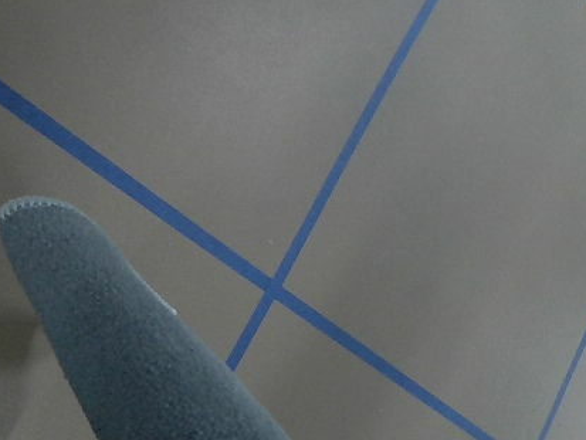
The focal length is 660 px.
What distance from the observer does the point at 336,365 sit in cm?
49.6

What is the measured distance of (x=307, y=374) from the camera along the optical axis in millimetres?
478

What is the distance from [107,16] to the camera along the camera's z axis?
35.5cm

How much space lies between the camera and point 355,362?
507 millimetres

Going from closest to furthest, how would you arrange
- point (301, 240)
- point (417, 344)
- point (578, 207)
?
point (301, 240) < point (417, 344) < point (578, 207)

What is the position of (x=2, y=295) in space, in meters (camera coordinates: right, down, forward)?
(-0.153, 0.040, 0.340)

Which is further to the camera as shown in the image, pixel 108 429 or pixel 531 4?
pixel 531 4

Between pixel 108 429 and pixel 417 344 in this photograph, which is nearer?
pixel 108 429

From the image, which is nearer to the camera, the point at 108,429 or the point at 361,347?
the point at 108,429

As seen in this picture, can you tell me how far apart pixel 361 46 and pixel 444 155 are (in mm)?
124

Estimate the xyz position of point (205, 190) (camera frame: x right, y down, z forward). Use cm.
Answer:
(-5.5, -1.8, 40.6)

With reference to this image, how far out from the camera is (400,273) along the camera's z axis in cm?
52.6

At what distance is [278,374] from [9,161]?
23.3 centimetres

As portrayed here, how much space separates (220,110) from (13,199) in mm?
135

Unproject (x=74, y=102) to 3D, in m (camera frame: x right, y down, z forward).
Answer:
(-0.118, -0.063, 0.350)

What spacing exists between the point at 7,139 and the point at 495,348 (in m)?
0.47

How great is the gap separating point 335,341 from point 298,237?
0.293ft

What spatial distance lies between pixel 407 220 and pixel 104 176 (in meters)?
0.25

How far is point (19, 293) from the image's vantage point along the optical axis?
13.56 inches

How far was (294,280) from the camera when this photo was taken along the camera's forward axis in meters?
0.46

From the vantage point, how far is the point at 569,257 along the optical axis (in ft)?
2.21

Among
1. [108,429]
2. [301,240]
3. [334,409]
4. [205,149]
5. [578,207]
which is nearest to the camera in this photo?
[108,429]

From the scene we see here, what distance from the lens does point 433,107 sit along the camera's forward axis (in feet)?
1.72
